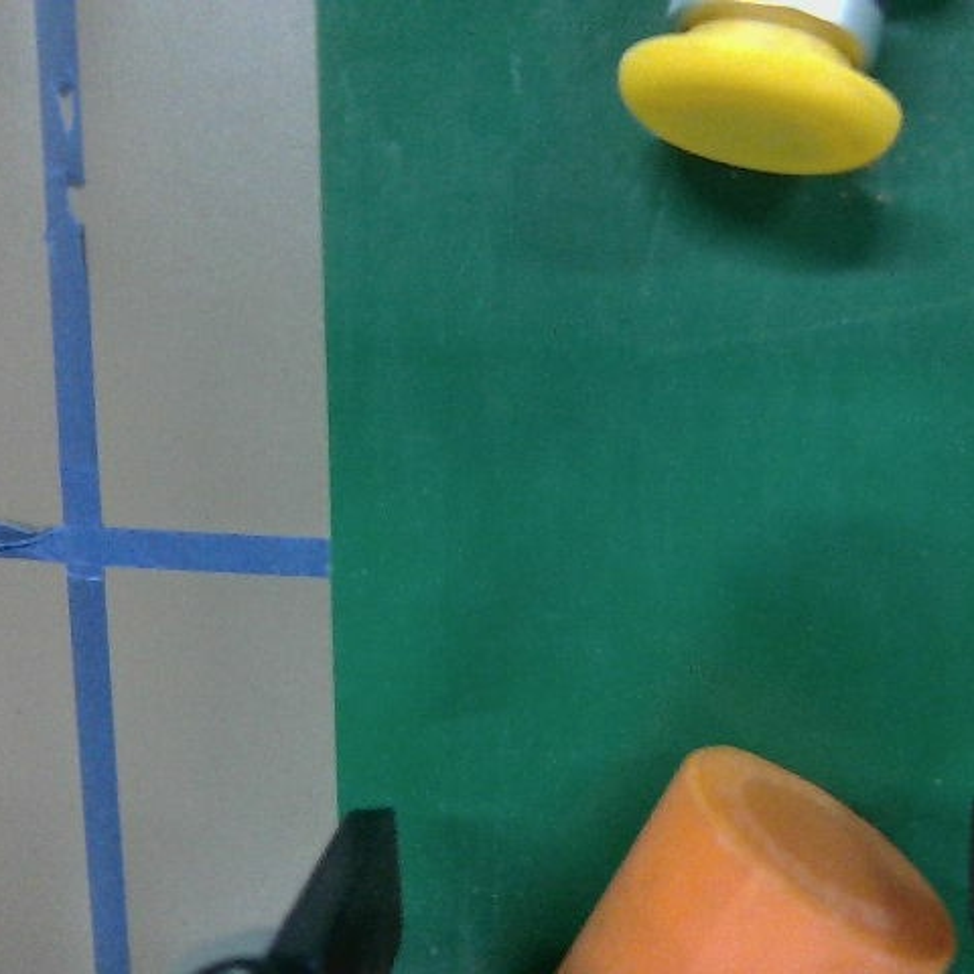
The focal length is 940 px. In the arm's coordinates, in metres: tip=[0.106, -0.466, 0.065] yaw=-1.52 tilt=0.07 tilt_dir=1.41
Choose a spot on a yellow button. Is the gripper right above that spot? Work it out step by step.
Yellow button: pixel (741, 92)
Going straight down, the gripper lands at: (678, 826)
Gap right in the image ≈ 0.011 m
Gap up in the image ≈ 0.115 m
Image right, in the arm's axes = (cos(yaw), sin(yaw)) = (cos(-1.52), sin(-1.52)) = (0.051, -0.999)
Image up, in the arm's axes = (-sin(yaw), cos(yaw)) = (0.999, 0.051)
Move = gap right * image right + gap up * image up = 0.011 * (0.051, -0.999) + 0.115 * (0.999, 0.051) = (0.115, -0.005) m
Target = tip + move = (0.106, -0.466) + (0.115, -0.005) = (0.221, -0.471) m
Length of the move = sqrt(0.115^2 + (-0.005)^2) = 0.115 m
Lined up (within 0.02 m)? 0.115 >= 0.02, so no
